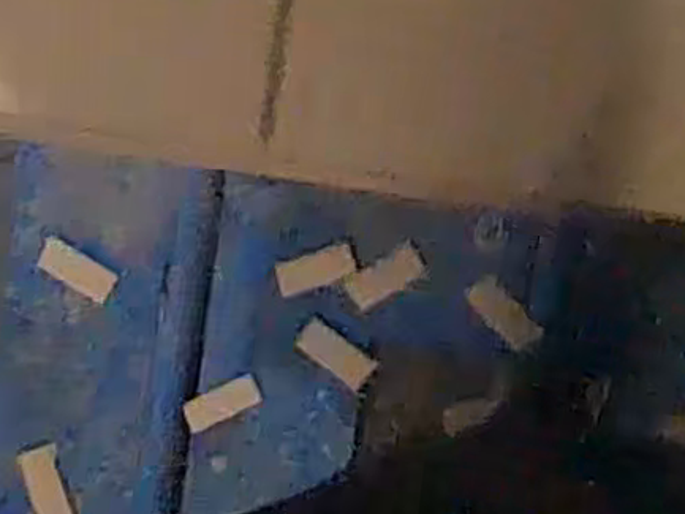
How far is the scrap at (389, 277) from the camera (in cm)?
47.7
